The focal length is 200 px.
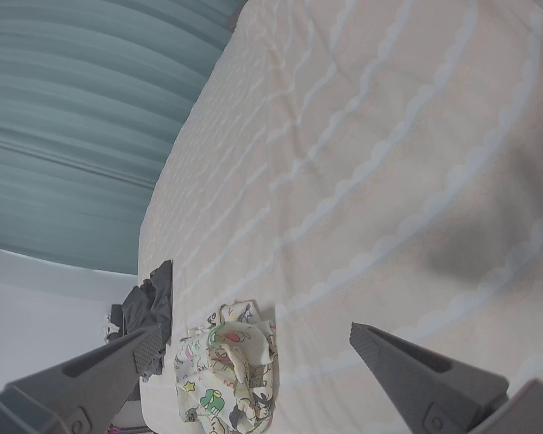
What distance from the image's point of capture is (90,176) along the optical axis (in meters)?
1.301

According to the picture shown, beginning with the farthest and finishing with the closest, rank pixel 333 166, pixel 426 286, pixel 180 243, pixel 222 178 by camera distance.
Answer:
pixel 180 243 → pixel 222 178 → pixel 333 166 → pixel 426 286

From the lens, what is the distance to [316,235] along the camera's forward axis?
0.761 feet

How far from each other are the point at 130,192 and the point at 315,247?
1.930m

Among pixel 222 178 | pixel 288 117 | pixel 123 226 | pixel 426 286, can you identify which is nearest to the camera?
pixel 426 286

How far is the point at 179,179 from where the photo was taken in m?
0.809

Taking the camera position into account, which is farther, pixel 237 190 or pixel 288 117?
pixel 237 190

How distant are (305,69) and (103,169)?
177.7 centimetres

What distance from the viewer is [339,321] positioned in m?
0.185

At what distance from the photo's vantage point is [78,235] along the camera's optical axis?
63.61 inches

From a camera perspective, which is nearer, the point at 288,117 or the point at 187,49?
the point at 288,117

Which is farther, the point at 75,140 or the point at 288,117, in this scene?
the point at 75,140

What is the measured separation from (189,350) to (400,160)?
362 mm

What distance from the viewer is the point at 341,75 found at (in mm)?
239

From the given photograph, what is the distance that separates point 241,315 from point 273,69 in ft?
1.517

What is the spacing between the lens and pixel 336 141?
23.7cm

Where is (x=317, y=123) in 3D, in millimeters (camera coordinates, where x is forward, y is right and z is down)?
(264, 65, -129)

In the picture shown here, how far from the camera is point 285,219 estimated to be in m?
0.271

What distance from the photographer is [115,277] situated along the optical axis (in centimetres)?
216.0

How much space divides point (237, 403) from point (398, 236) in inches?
11.28

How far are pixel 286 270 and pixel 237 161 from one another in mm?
271

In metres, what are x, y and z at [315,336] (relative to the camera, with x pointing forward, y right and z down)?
(0.196, 0.051, 0.129)

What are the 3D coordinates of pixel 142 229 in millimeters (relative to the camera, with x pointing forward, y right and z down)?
(1354, -984, 91)
